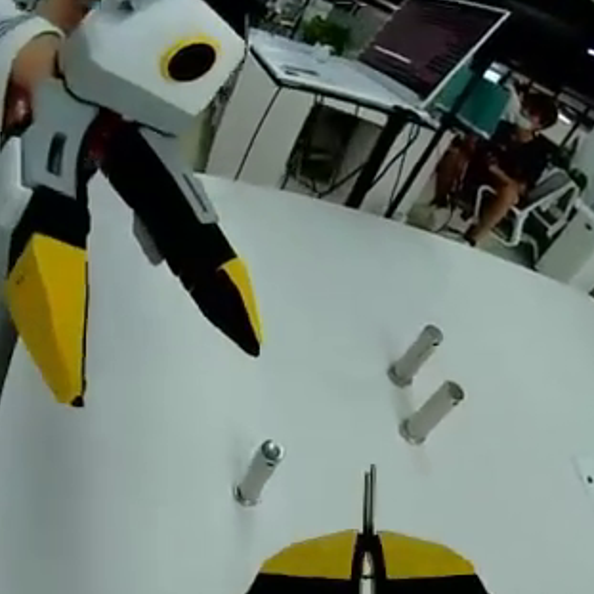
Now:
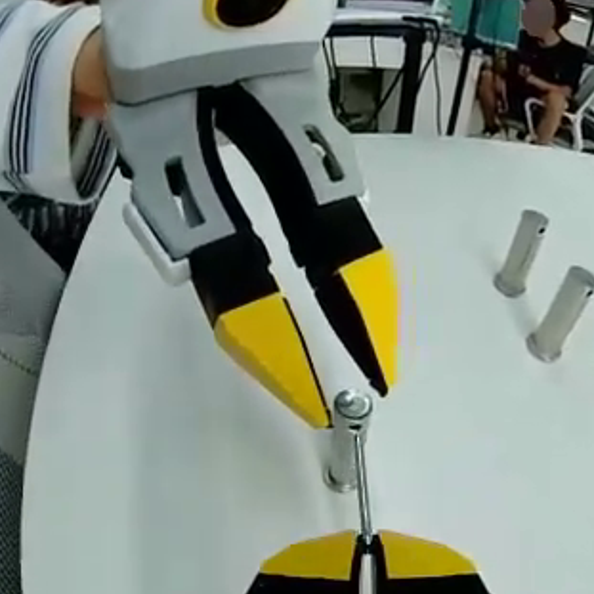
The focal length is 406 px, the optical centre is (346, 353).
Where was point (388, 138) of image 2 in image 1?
[335, 209]
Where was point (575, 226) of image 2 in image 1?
[474, 333]
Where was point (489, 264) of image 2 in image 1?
[388, 355]
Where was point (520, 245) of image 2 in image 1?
[415, 350]
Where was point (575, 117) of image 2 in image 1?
[522, 213]
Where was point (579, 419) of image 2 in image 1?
[426, 493]
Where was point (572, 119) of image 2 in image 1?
[517, 214]
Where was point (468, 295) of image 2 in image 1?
[363, 374]
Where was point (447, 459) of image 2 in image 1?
[319, 500]
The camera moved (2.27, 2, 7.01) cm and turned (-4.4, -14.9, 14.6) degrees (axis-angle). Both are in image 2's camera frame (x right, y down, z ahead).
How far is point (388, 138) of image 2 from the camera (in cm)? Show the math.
In image 1: (335, 209)
Lens distortion: too large to triangulate
Depth by eye ~ 48.9 cm
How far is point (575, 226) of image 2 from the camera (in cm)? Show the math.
In image 1: (474, 333)
Lens distortion: too large to triangulate
Depth by eye ~ 37.8 cm
